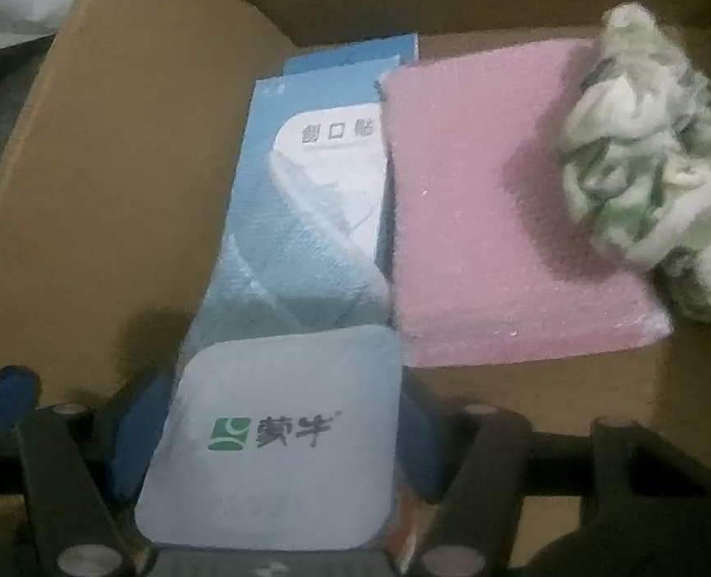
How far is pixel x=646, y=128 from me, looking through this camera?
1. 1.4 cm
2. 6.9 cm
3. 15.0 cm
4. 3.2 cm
3. 15.0 cm

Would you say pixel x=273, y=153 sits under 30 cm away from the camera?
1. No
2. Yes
2. Yes

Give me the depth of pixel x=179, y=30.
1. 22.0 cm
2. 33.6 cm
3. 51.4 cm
1. 22.0 cm

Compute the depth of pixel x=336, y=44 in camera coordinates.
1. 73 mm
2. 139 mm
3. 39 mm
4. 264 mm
4. 264 mm

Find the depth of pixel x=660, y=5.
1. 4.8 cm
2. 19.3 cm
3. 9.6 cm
2. 19.3 cm

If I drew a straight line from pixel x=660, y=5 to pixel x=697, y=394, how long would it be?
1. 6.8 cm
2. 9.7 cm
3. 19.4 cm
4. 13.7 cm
4. 13.7 cm

